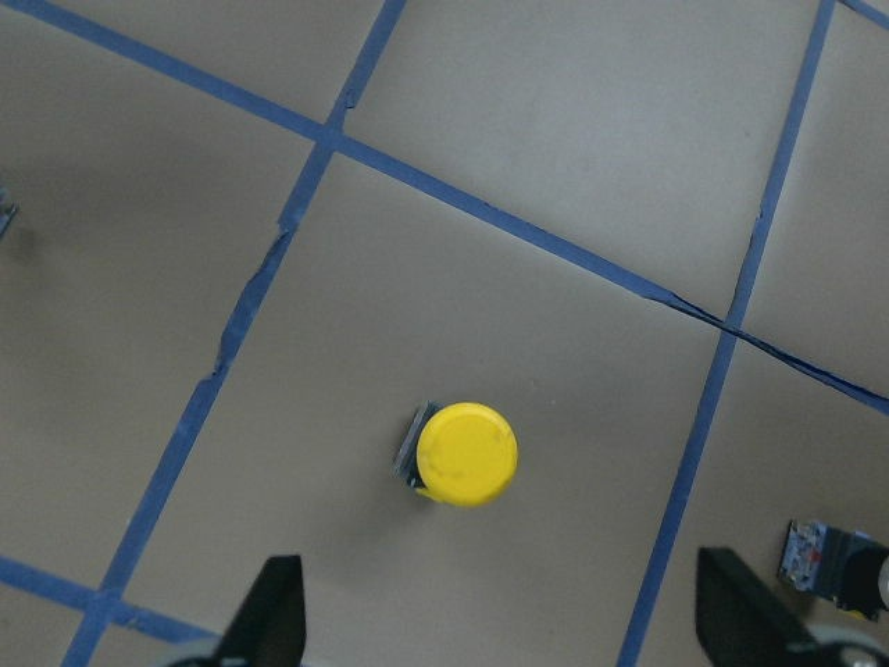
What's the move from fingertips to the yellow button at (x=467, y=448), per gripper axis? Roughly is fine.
Left by 0 inches, then up by 0 inches, then forward by 3 inches.
